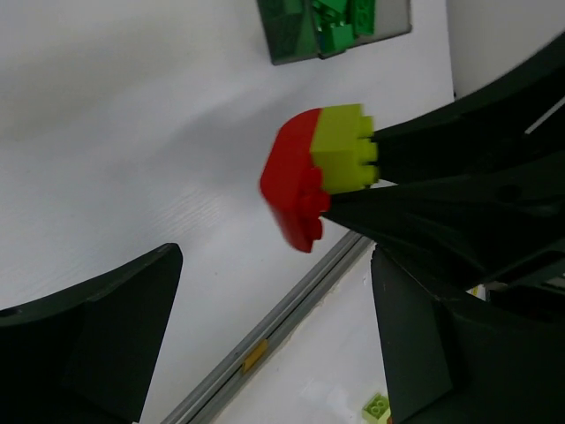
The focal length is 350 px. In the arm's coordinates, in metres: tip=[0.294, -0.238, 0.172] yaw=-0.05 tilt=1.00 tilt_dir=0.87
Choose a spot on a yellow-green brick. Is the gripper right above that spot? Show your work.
Yellow-green brick: pixel (342, 149)
Spot straight below the gripper: (132, 213)
Error right in the picture ≈ 0.026 m
Error up in the picture ≈ 0.045 m
Picture right, in the arm's axes = (cos(yaw), sin(yaw)) = (cos(-0.05), sin(-0.05)) = (0.999, -0.050)
Picture up, in the arm's axes = (-sin(yaw), cos(yaw)) = (0.050, 0.999)
Move = error right × picture right + error up × picture up = 0.026 × (0.999, -0.050) + 0.045 × (0.050, 0.999) = (0.028, 0.044) m
Goal = tip + move = (0.294, -0.238) + (0.028, 0.044) = (0.322, -0.194) m
Distance to move = √(0.028² + 0.044²) = 0.052 m
Lined up (within 0.02 m)? 0.052 ≥ 0.02, so no
